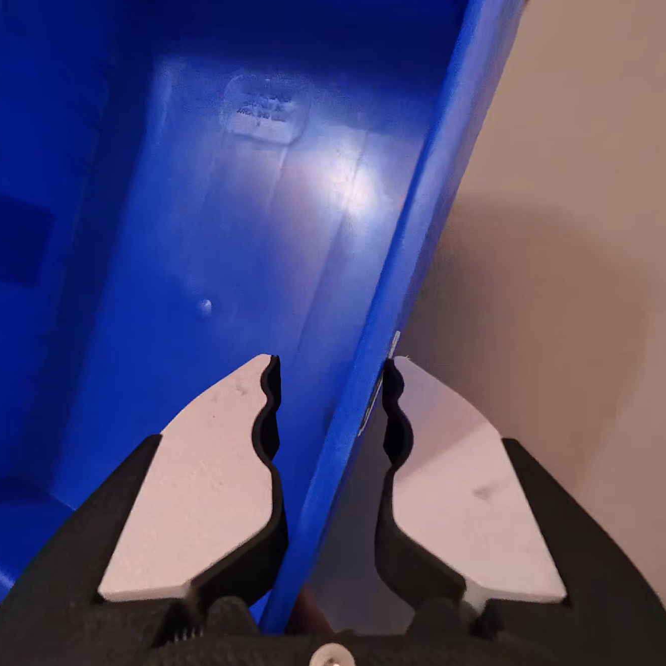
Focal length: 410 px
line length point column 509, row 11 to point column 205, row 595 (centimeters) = 12.2
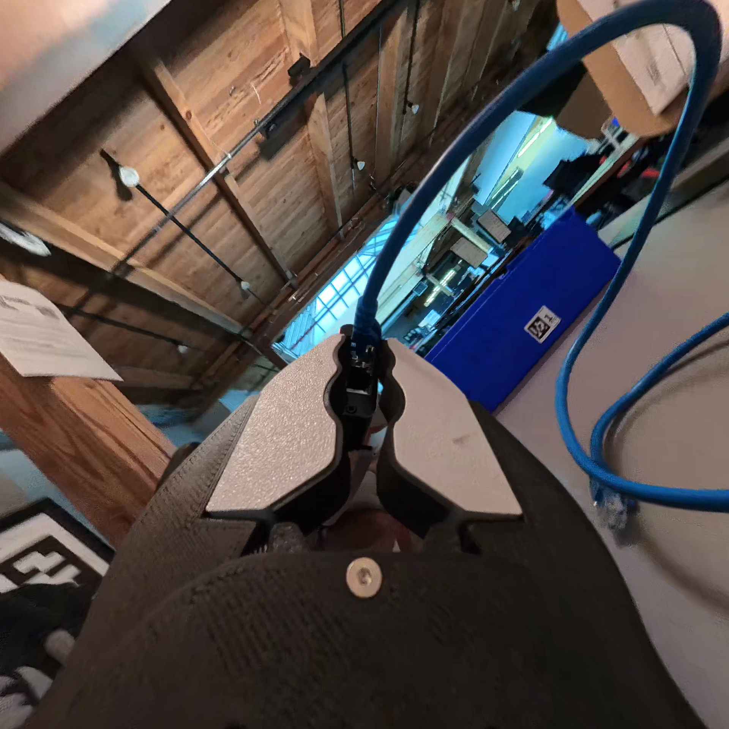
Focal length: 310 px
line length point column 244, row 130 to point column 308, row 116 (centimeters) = 83.3
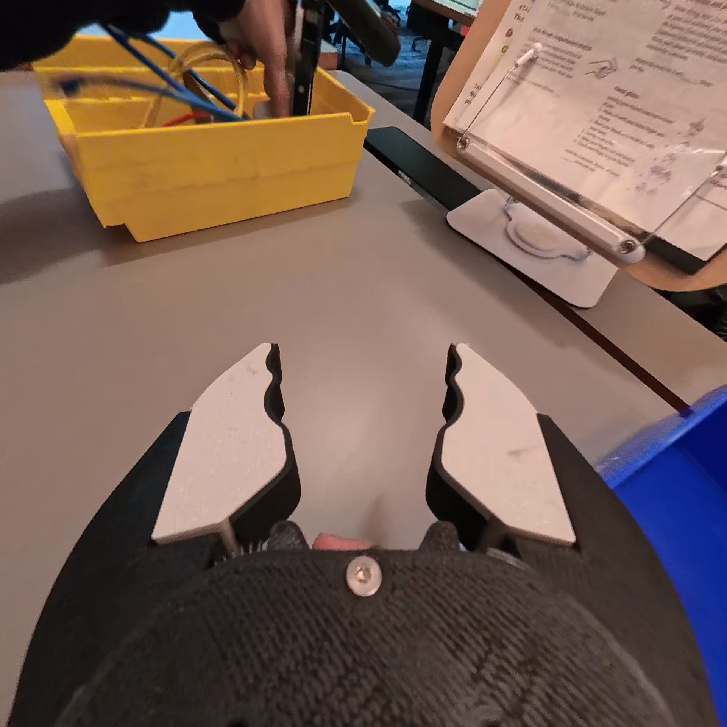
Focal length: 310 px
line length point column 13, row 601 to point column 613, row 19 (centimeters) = 58.1
